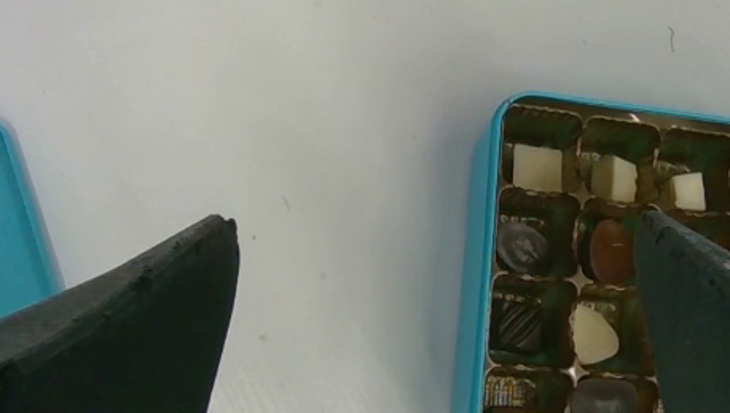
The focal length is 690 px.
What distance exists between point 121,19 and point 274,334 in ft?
0.651

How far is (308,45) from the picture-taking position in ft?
1.317

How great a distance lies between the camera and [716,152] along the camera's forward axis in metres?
0.349

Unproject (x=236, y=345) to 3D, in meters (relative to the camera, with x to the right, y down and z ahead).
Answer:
(-0.064, 0.070, 0.368)

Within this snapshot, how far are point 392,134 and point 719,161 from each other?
0.591ft

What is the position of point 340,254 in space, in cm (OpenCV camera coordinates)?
(-1.2, 2.5, 37.8)

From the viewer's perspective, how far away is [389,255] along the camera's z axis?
37.9 centimetres

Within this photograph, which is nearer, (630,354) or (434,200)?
(630,354)

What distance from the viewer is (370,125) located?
393 mm

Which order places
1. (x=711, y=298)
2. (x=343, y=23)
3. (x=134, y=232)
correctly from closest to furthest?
(x=711, y=298)
(x=134, y=232)
(x=343, y=23)

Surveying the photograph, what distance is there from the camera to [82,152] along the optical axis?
0.386 metres

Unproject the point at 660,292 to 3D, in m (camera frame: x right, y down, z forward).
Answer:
(0.055, 0.016, 0.125)

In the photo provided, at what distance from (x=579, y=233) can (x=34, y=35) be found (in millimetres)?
320

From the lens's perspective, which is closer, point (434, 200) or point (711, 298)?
point (711, 298)

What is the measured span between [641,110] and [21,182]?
322 millimetres

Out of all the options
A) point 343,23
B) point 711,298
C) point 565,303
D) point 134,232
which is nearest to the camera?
point 711,298

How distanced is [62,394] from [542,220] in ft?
1.007

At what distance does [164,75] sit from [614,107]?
0.247m

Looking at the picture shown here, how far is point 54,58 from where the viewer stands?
0.396m

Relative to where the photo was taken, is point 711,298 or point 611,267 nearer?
point 711,298

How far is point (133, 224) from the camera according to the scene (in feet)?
1.245

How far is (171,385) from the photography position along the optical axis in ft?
0.386

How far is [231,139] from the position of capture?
0.390 meters
